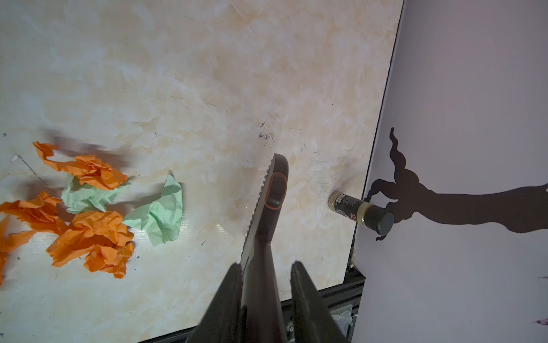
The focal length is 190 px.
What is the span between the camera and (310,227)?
37.7 centimetres

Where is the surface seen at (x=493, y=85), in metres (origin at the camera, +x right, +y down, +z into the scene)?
(0.376, -0.118, 0.317)

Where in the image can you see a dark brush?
[273, 192]

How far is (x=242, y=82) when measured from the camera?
270mm

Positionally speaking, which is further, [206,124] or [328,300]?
[328,300]

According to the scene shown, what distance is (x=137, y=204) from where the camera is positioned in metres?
0.24

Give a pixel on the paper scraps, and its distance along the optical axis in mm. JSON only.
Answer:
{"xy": [89, 213], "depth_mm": 212}

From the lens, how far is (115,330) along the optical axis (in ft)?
0.83

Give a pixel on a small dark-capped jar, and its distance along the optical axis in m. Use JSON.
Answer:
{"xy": [360, 209], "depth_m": 0.324}

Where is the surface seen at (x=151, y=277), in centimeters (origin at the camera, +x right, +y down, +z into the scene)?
(-15.6, 14.7, 26.2)

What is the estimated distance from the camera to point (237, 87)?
0.27 m

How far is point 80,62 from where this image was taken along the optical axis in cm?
19.5

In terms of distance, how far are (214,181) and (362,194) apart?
1.079ft

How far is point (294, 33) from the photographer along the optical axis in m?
0.29

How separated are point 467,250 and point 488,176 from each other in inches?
4.81

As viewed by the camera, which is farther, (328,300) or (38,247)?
(328,300)

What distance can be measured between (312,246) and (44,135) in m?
0.41

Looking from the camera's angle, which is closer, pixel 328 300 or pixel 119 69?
pixel 119 69

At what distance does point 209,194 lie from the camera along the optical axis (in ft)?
0.91

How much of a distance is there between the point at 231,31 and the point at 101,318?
38.2 centimetres
